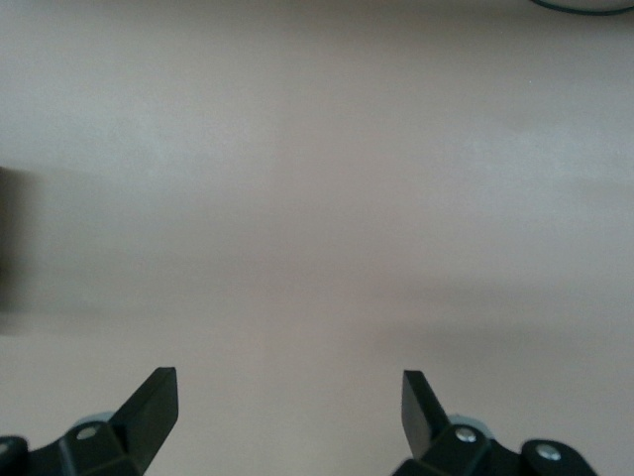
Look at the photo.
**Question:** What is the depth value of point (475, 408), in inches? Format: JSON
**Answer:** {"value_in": 23.6}

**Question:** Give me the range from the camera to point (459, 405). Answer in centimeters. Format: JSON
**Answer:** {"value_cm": 59.9}

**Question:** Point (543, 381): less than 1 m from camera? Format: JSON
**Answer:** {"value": true}

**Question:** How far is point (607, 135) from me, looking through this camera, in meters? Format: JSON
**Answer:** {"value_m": 0.560}

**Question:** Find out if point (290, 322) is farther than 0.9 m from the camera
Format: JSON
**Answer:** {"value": false}

